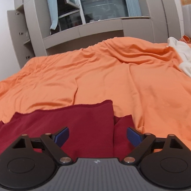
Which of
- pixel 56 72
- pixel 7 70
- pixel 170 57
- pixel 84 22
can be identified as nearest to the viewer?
pixel 170 57

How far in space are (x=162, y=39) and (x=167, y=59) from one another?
1.251m

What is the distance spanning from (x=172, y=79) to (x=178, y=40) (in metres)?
1.707

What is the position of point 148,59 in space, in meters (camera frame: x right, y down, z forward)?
(0.306, -0.212, 0.562)

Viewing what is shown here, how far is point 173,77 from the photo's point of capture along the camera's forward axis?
0.317 m

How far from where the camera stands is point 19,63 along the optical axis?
1.708 metres

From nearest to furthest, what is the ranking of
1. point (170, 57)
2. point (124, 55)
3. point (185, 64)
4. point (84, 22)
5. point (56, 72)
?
point (185, 64), point (170, 57), point (124, 55), point (56, 72), point (84, 22)

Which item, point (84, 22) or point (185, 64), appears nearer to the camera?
point (185, 64)

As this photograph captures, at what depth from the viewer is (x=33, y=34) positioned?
1.584 metres

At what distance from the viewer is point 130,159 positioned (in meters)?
0.055

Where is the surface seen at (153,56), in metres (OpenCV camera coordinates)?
(0.354, -0.246, 0.572)

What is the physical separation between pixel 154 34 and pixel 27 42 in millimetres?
2373

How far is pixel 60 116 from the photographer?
11.17 inches

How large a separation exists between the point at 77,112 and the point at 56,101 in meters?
0.151

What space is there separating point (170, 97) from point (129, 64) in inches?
12.29

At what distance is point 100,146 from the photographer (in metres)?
0.178

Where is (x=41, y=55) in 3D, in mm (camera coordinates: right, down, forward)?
(-1026, -774, 1802)

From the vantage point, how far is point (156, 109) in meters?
0.247

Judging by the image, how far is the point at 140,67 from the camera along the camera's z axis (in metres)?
0.477

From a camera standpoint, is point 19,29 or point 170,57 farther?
point 19,29

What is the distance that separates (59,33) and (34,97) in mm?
1535

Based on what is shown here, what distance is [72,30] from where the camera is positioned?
4.981 ft

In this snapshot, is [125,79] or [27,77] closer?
[125,79]
